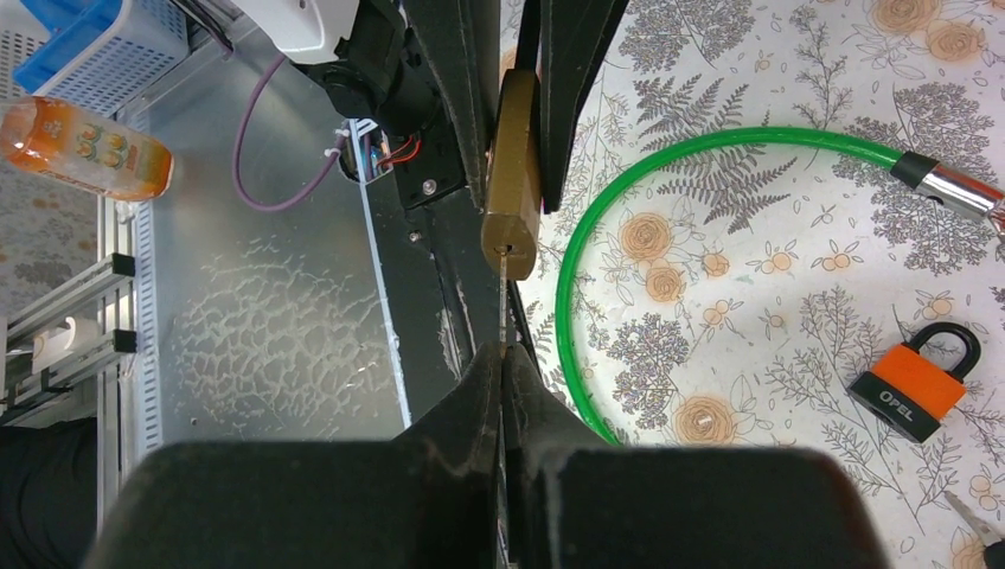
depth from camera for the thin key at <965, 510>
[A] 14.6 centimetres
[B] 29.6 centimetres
[B]
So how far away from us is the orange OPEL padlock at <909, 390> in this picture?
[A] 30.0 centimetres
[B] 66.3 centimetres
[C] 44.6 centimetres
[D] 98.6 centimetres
[A]
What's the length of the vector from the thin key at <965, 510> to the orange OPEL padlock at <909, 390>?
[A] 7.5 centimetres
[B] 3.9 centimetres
[A]
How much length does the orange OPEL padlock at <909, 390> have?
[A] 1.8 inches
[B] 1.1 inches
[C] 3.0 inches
[C]
